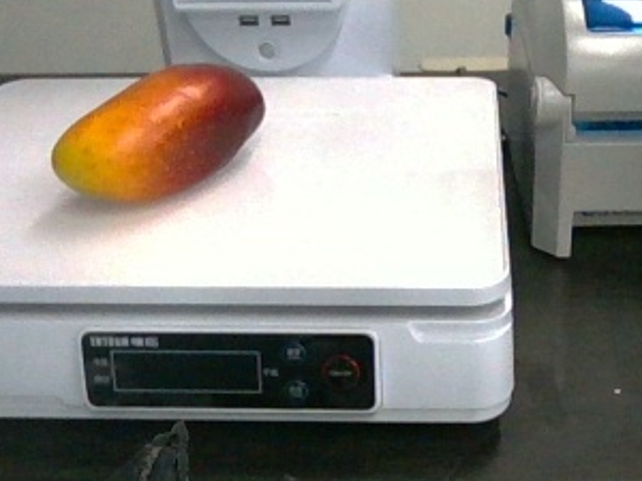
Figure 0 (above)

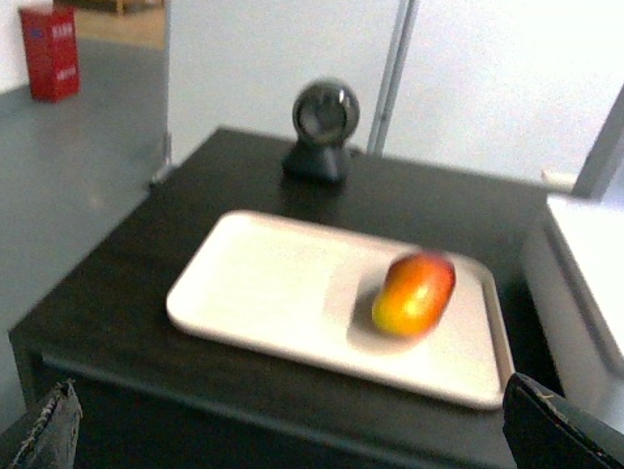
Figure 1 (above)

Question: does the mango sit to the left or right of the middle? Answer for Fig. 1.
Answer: Right

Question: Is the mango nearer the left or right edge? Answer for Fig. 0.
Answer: Left

